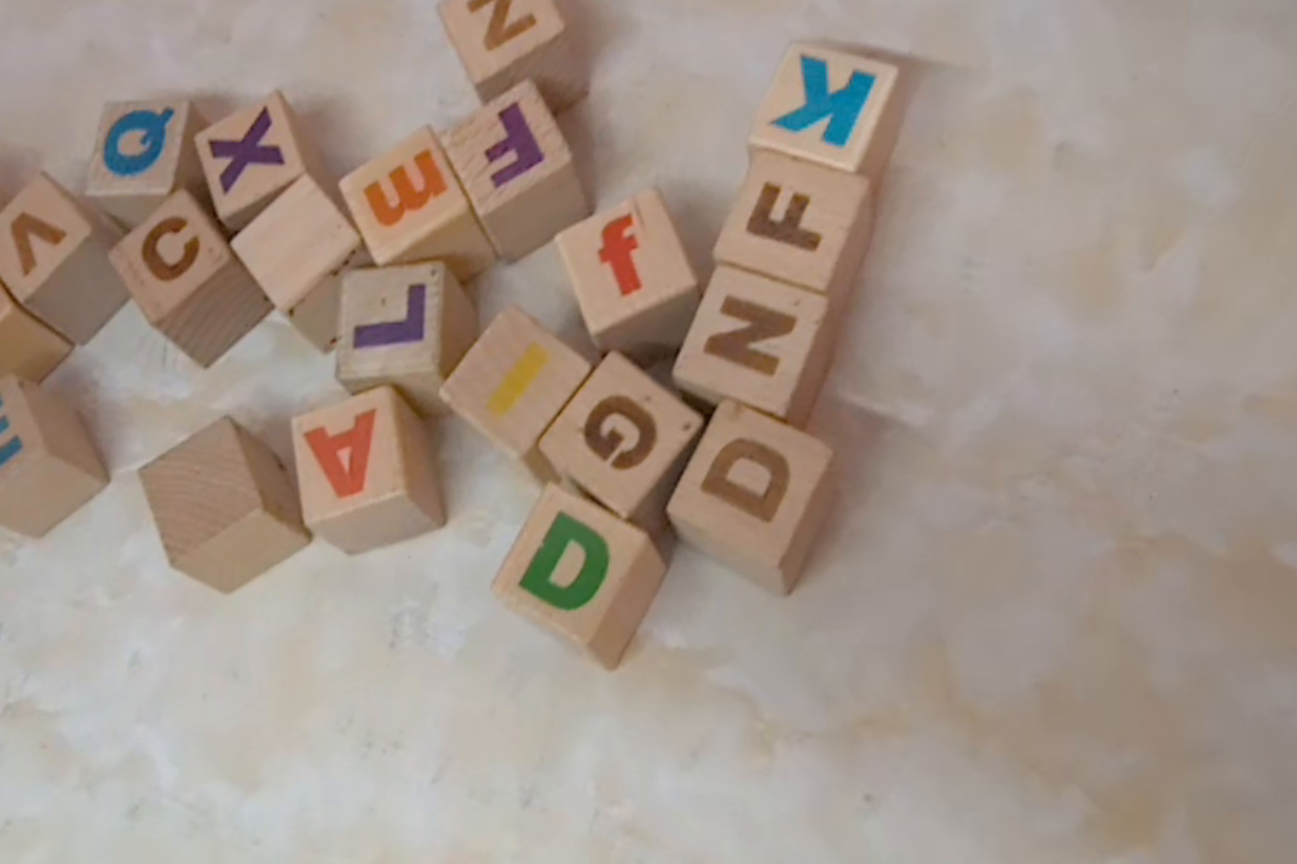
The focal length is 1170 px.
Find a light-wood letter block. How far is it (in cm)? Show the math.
Position in the image: (226, 507)
Edges: (182, 442), (265, 572)
Span in the image = sqrt((265 - 182)^2 + (572 - 442)^2) = 154 px
Actual span ≈ 3.9 cm
Depth = focal length * actual span / span in the image = 1170 * 3.9 / 154 = 29.6 cm
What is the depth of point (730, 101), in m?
0.332
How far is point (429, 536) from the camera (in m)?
0.321
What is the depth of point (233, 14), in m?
0.390
